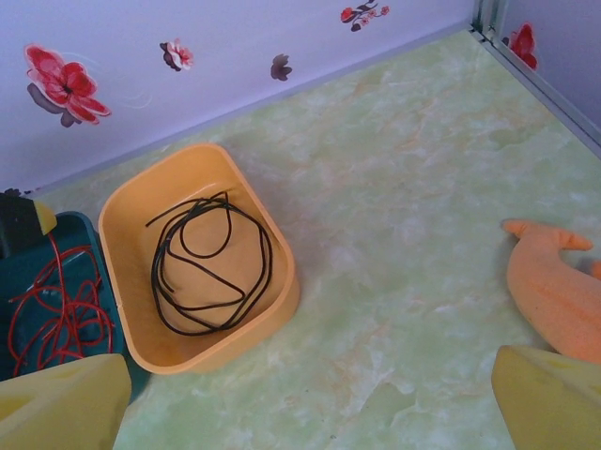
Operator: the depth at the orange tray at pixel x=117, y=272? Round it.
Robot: 37 centimeters
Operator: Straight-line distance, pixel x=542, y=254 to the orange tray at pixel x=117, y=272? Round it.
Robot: 39 centimeters
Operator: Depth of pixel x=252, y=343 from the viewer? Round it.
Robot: 34 centimeters
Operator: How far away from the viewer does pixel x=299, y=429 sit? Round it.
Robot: 31 centimeters
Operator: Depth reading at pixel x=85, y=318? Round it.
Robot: 41 centimeters
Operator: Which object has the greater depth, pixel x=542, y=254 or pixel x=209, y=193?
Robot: Pixel x=209, y=193
